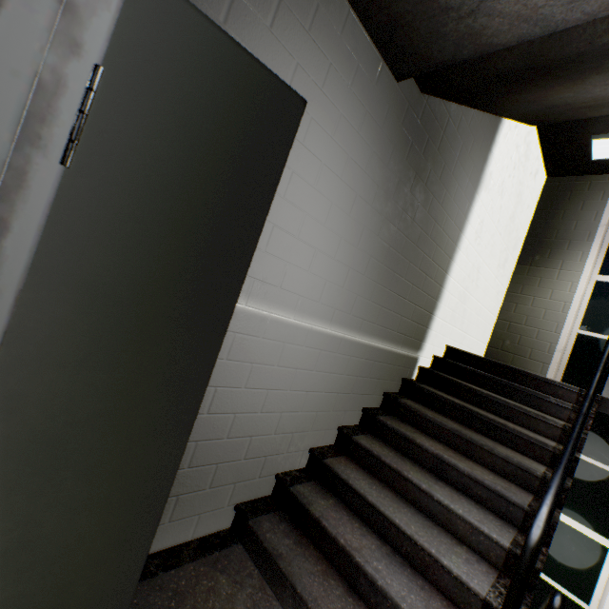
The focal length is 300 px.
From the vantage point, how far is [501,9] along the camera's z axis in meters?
1.52

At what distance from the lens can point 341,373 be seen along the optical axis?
2.57 metres

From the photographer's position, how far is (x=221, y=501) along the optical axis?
200 cm

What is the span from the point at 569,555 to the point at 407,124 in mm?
5909

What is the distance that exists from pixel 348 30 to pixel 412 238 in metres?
1.61

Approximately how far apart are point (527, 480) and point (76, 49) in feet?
10.5

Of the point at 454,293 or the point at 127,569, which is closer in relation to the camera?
the point at 127,569

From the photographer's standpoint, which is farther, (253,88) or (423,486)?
(423,486)

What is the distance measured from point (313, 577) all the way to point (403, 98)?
3.22 metres

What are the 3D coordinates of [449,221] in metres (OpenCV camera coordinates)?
(1.55, -0.89, 3.25)

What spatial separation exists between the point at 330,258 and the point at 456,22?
1.46 m

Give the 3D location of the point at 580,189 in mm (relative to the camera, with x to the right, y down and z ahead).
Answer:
(4465, -1852, 4918)

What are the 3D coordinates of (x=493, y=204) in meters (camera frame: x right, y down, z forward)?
(2.46, -1.31, 3.96)

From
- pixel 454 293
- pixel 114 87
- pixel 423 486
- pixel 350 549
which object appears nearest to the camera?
pixel 114 87

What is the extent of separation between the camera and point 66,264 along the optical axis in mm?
536

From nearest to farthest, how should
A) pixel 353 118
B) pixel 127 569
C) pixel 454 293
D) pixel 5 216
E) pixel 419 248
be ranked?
1. pixel 5 216
2. pixel 127 569
3. pixel 353 118
4. pixel 419 248
5. pixel 454 293

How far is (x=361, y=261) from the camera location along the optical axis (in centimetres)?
239

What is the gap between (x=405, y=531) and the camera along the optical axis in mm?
1888

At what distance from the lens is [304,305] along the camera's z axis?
210cm

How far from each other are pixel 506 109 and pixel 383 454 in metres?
3.58

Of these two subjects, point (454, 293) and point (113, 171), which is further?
point (454, 293)

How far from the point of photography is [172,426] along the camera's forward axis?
69 cm

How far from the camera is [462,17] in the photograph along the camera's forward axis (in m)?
1.62
